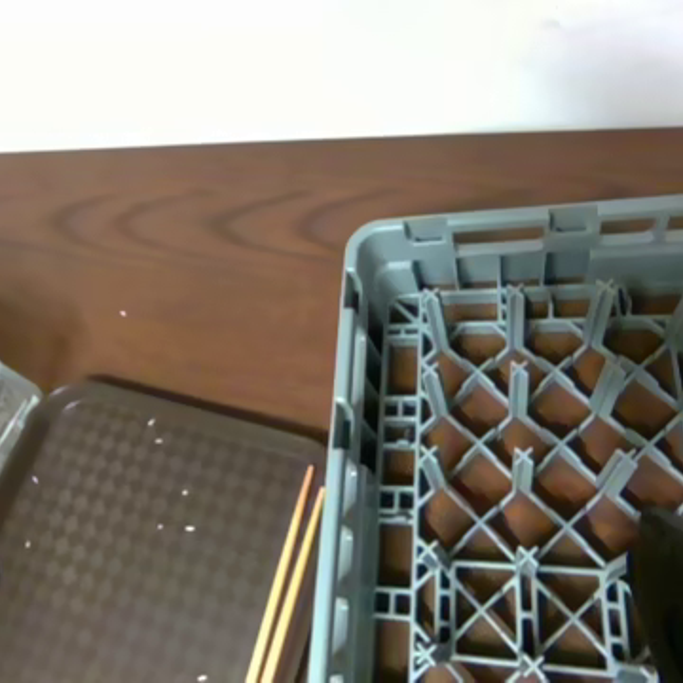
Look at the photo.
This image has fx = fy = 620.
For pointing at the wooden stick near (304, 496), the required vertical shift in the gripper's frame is down.
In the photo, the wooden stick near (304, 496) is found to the left of the gripper.
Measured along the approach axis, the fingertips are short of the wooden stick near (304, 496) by 0.30 meters.
